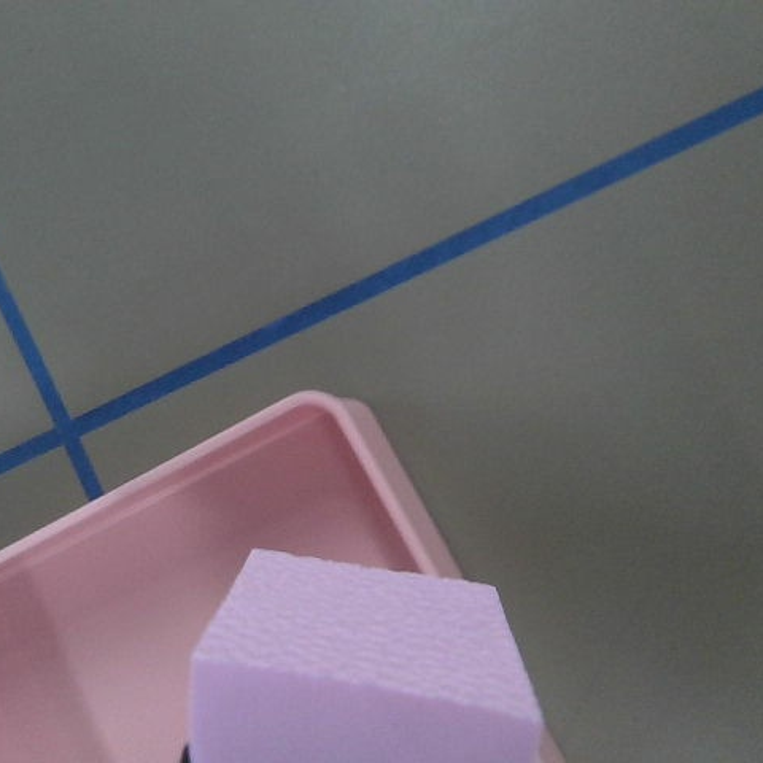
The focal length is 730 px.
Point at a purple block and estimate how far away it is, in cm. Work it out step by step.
Location: (326, 660)
Edge pixels: (194, 656), (518, 656)
Apparent size = 518 - 194 = 324 px
Actual size ≈ 5.3 cm
Distance from the camera = focal length · actual size / apparent size = 730 · 5.3 / 324 = 11.9 cm
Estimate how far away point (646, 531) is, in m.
0.32
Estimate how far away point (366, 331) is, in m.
0.35
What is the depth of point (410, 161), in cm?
33.7
